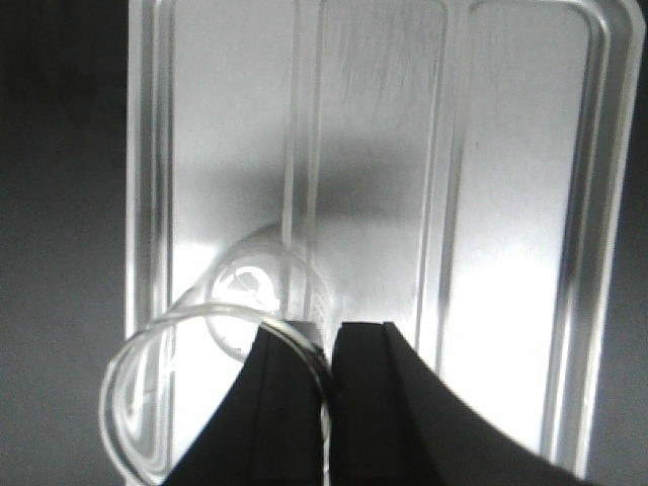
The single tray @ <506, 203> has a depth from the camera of 6.2 inches.
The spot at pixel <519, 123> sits 6.1 inches from the camera.
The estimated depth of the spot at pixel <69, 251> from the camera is 6.5 inches.
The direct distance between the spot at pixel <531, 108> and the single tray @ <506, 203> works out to 1.2 inches.
